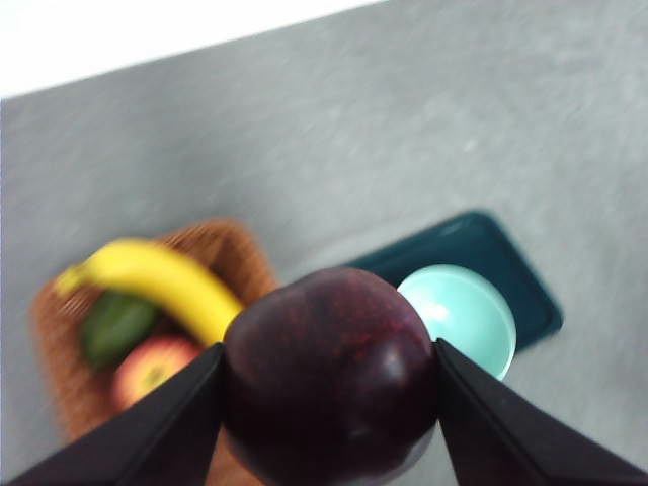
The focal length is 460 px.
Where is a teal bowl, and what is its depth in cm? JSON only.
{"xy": [461, 317], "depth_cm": 47.6}
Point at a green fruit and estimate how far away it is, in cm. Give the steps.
Location: (116, 326)
Endpoints: (93, 305), (134, 346)
Apparent size = sqrt((134 - 93)**2 + (346 - 305)**2) = 58 px
True size ~ 5.1 cm
Distance from the camera = focal length * true size / apparent size = 460 * 5.1 / 58 = 40.4 cm
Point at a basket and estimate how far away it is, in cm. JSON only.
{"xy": [61, 376], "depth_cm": 37.3}
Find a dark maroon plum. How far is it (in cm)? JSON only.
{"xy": [331, 374], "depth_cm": 9.4}
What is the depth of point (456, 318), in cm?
47.8
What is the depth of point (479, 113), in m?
0.620
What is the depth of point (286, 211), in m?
0.525
